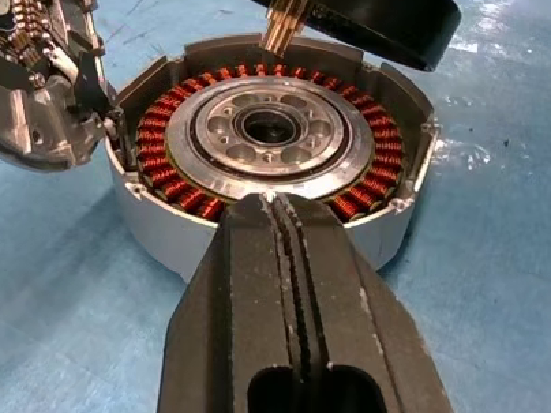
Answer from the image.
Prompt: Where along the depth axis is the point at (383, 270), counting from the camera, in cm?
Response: 15.9

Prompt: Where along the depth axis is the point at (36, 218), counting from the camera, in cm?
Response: 16.4

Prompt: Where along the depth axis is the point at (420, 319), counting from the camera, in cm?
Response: 14.8

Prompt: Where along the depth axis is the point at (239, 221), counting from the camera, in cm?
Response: 8.4

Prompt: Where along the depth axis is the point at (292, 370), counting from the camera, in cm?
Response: 6.2

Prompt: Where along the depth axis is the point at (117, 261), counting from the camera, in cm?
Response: 15.5

